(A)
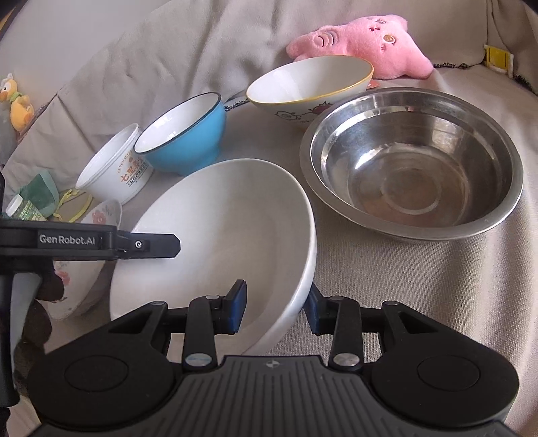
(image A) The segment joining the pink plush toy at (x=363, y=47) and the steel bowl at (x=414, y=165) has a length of 24.8 centimeters.
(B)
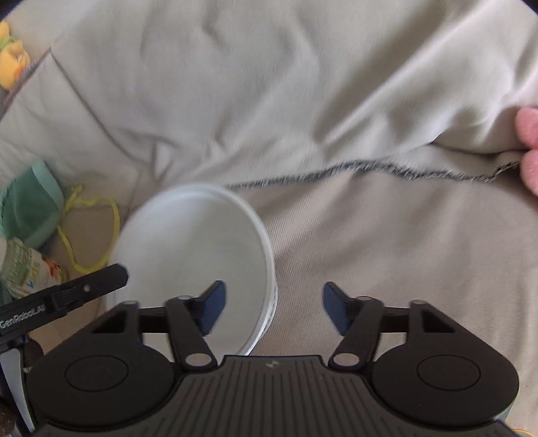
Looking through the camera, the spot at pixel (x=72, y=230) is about 37.8 centimeters away.
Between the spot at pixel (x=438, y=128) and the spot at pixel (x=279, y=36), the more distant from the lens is the spot at pixel (x=438, y=128).
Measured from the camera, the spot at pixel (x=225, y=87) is 22.8 centimeters away.
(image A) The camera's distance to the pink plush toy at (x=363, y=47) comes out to 30.4 centimeters.
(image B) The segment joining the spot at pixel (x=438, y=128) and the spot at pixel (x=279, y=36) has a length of 18.5 centimeters.
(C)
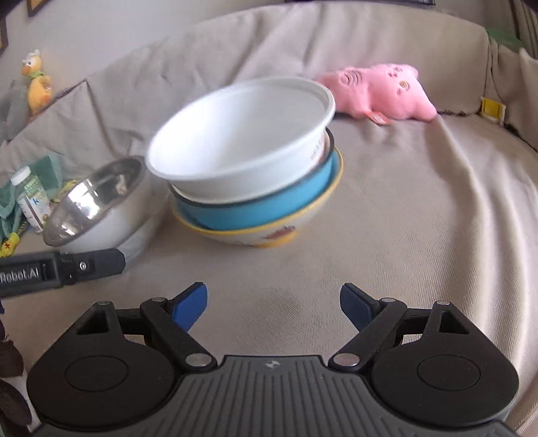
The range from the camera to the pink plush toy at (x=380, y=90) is 39.3 centimeters.
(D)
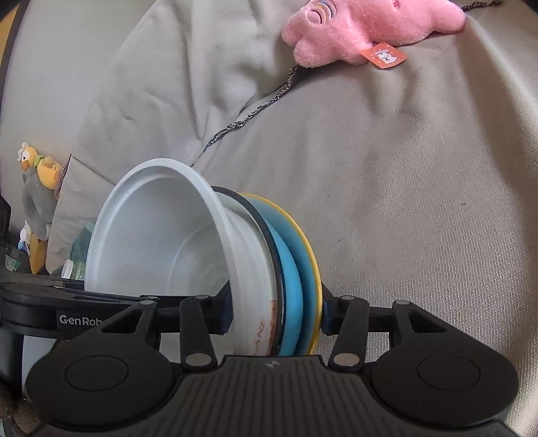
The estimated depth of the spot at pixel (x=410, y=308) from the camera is 7.8 centimeters.
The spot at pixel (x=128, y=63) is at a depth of 32.6 centimeters.
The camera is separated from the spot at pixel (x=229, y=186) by 32.5 centimeters.
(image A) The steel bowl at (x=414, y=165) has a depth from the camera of 20.2 centimeters.
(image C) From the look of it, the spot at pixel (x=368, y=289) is 18.0 centimeters from the camera.
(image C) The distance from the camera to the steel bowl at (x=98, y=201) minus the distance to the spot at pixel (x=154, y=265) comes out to 6.5 centimeters.
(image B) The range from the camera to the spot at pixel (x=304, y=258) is 22.3 centimeters.
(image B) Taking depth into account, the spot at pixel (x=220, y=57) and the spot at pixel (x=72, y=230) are 42.5 centimeters apart.
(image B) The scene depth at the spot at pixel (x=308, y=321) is 19.5 centimeters.
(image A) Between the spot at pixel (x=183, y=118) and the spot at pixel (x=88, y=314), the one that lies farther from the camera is the spot at pixel (x=183, y=118).
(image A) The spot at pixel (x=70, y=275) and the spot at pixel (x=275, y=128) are 37.8 centimeters apart.
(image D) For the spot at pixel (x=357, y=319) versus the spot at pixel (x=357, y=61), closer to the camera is the spot at pixel (x=357, y=319).
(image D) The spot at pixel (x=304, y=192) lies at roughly 22.5 centimeters from the camera.
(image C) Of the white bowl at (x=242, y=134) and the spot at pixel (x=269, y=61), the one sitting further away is the spot at pixel (x=269, y=61).
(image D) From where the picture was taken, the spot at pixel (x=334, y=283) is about 16.9 centimeters away.
